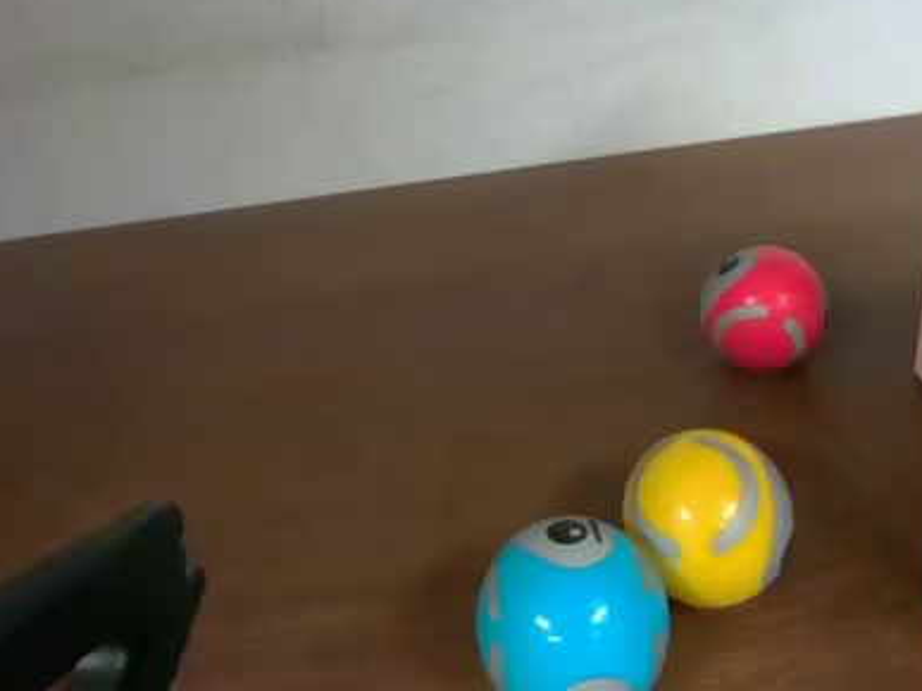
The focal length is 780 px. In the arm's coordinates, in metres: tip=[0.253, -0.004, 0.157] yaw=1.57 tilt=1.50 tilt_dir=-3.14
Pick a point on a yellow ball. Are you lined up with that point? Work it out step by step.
Yellow ball: pixel (706, 496)
Going straight down, the gripper lands: below the image
Gap right in the image ≈ 0.030 m
Gap up in the image ≈ 0.111 m
Image right, in the arm's axes = (cos(yaw), sin(yaw)) = (cos(1.57), sin(1.57)) = (0.001, 1.000)
Image up, in the arm's axes = (-sin(yaw), cos(yaw)) = (-1.000, 0.001)
Move = gap right × image right + gap up × image up = 0.030 × (0.001, 1.000) + 0.111 × (-1.000, 0.001) = (-0.111, 0.030) m
Goal = tip + move = (0.253, -0.004) + (-0.111, 0.030) = (0.142, 0.026) m
Length of the move = √((-0.111)² + 0.030²) = 0.115 m
Lined up (within 0.02 m)? 0.115 ≥ 0.02, so no
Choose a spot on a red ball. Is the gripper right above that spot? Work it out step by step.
Red ball: pixel (765, 294)
Going straight down, the gripper lands: below the image
Gap right in the image ≈ 0.074 m
Gap up in the image ≈ 0.229 m
Image right, in the arm's axes = (cos(yaw), sin(yaw)) = (cos(1.57), sin(1.57)) = (0.001, 1.000)
Image up, in the arm's axes = (-sin(yaw), cos(yaw)) = (-1.000, 0.001)
Move = gap right × image right + gap up × image up = 0.074 × (0.001, 1.000) + 0.229 × (-1.000, 0.001) = (-0.229, 0.074) m
Goal = tip + move = (0.253, -0.004) + (-0.229, 0.074) = (0.024, 0.070) m
Length of the move = √((-0.229)² + 0.074²) = 0.241 m
Lined up (within 0.02 m)? 0.241 ≥ 0.02, so no
